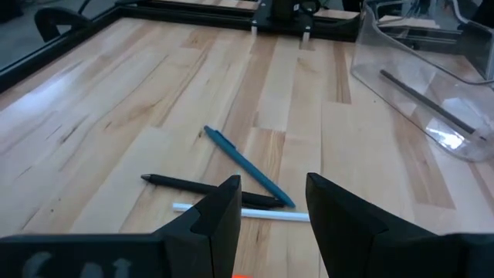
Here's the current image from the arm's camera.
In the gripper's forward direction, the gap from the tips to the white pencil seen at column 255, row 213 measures 0.099 m.
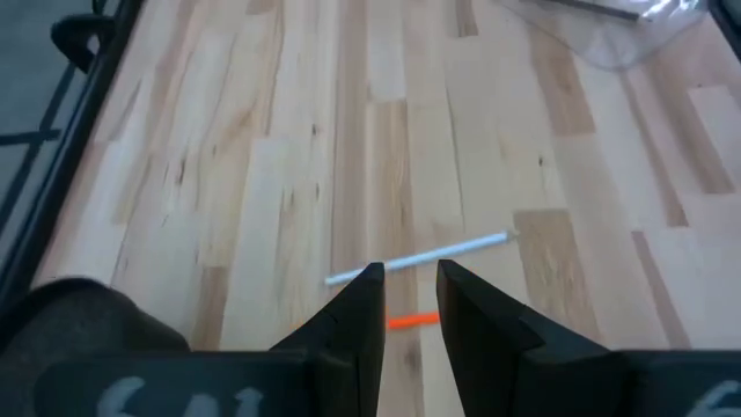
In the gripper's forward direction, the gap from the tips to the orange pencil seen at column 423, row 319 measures 0.161 m.
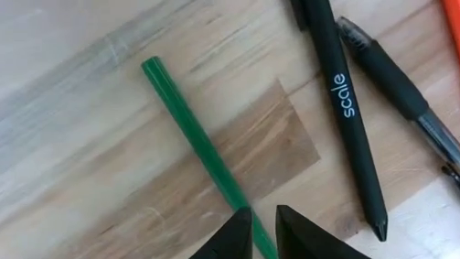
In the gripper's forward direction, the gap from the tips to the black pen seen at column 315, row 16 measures 0.032 m.
